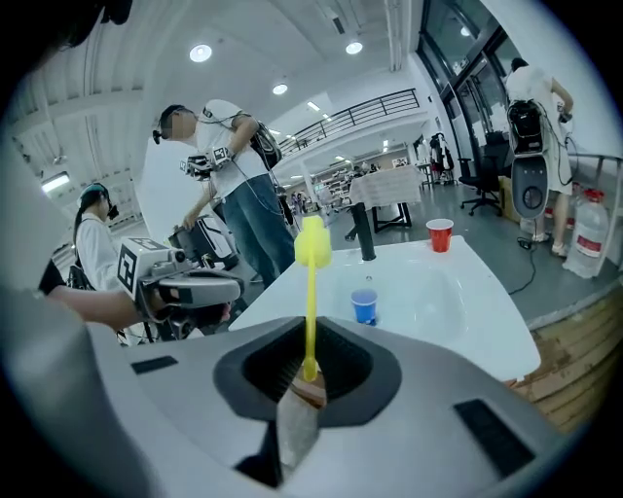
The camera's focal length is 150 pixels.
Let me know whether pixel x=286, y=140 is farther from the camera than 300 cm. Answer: yes
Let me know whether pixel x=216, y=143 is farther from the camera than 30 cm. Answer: yes
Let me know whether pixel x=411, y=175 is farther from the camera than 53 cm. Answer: yes
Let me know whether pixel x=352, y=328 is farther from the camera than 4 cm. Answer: yes
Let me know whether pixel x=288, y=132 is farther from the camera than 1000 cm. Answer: no
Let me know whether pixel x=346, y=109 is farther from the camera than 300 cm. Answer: yes
